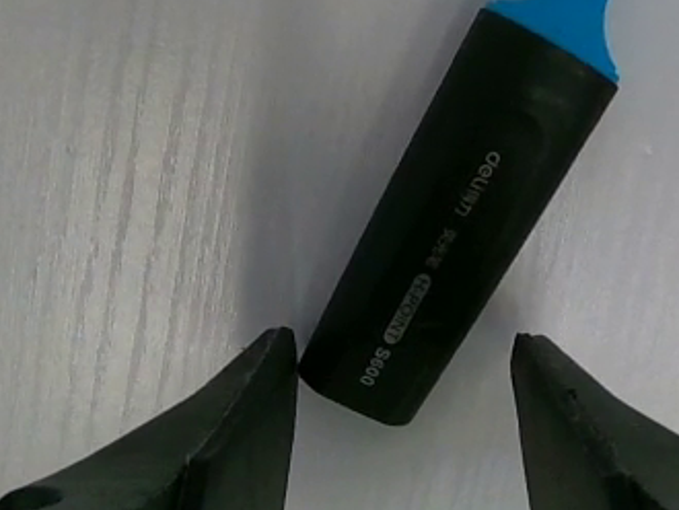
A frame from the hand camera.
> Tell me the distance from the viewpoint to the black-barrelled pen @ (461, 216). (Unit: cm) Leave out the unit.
13.3
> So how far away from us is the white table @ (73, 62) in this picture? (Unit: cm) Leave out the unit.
14.4
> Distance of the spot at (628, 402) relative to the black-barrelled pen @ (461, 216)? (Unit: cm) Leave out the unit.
5.8
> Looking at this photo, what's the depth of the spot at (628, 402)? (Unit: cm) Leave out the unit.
15.8
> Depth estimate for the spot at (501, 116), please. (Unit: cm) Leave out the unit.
12.9
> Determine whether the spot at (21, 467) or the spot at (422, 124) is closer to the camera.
spot at (422, 124)
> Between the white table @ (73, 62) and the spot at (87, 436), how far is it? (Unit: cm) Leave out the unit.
7.0
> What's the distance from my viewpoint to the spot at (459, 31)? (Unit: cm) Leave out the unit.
14.2
